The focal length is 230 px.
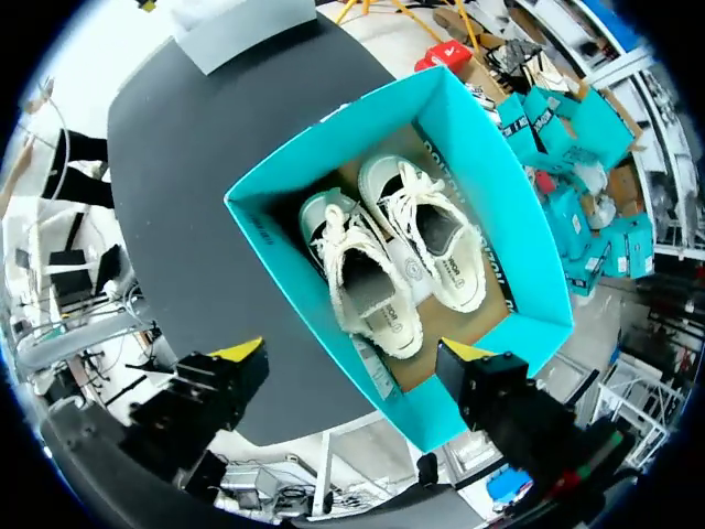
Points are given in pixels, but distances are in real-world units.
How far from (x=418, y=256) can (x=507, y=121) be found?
1148 millimetres

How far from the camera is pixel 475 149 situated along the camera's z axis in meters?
0.241

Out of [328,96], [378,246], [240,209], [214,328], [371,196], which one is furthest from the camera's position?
[214,328]

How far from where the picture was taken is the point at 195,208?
33.9cm

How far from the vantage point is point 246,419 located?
38.2 cm

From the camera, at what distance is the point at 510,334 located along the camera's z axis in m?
0.317

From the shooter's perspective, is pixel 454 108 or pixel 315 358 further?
pixel 315 358

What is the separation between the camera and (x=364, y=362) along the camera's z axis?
0.255 metres

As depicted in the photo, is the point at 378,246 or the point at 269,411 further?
the point at 269,411

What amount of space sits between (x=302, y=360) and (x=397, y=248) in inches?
9.72

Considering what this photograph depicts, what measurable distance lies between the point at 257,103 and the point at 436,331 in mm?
521

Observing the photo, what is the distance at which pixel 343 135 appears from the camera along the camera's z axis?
236mm

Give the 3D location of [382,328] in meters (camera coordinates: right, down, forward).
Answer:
(0.040, 0.095, 0.323)

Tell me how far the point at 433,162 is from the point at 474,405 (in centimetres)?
35.0

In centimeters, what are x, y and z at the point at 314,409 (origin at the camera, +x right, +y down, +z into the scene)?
(-7.8, 28.2, 37.8)

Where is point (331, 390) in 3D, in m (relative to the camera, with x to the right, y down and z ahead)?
(-0.043, 0.232, 0.374)

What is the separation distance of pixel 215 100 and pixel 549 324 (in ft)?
2.402

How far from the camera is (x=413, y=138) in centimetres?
32.9

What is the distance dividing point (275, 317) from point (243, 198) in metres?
0.213

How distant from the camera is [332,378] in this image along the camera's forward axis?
1.218ft

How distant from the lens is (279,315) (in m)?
0.359

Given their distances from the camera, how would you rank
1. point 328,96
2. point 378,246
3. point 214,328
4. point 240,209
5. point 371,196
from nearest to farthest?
point 240,209 < point 378,246 < point 371,196 < point 328,96 < point 214,328

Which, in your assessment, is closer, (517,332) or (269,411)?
(517,332)
